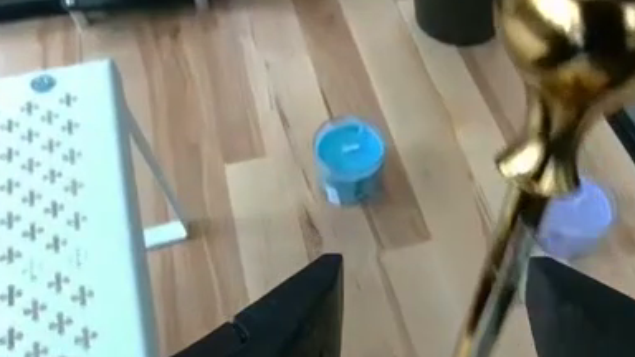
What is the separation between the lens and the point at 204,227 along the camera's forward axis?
1.288ft

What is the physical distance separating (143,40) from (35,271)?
0.34 meters

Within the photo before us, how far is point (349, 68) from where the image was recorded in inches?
18.67

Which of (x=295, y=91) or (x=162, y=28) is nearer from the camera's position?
(x=295, y=91)

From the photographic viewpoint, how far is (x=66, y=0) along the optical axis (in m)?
0.49

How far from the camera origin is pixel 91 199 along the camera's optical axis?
223 mm

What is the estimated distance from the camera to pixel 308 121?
17.42 inches

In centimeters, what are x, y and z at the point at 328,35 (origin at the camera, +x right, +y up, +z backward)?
(1.1, 13.1, -49.9)

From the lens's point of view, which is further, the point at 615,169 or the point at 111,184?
the point at 615,169

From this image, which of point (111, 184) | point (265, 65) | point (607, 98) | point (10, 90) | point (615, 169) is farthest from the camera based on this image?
point (265, 65)

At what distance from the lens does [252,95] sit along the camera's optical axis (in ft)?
1.51

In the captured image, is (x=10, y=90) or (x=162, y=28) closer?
(x=10, y=90)

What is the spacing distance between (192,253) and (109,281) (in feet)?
0.59

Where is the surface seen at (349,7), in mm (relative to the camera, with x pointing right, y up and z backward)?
(32, 164, -521)

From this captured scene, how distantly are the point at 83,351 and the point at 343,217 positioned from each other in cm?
22.6

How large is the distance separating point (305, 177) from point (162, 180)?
10.7cm

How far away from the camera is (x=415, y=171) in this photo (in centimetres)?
41.0

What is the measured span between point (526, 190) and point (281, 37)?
447 mm

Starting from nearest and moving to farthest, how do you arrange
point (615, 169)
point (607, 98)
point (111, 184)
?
1. point (607, 98)
2. point (111, 184)
3. point (615, 169)

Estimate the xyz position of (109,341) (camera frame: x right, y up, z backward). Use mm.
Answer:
(-70, -56, -191)

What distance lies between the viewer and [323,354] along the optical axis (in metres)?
0.08

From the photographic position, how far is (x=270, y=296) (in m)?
0.09

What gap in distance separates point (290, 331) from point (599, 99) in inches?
1.95
